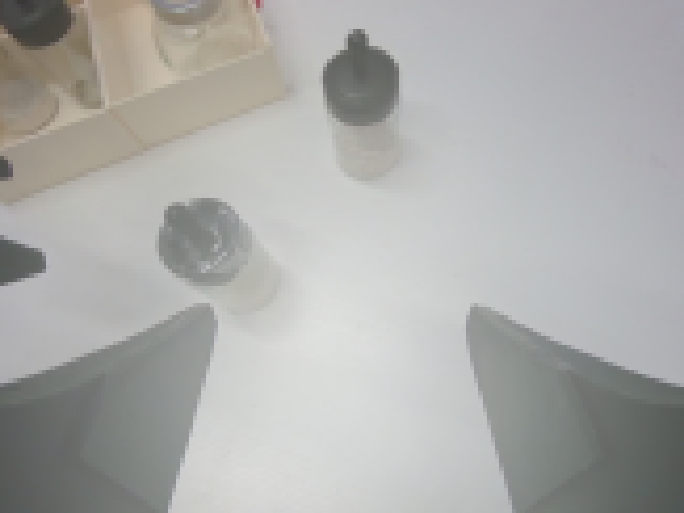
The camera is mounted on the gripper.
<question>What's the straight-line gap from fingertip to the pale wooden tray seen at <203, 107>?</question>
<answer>0.361 m away.</answer>
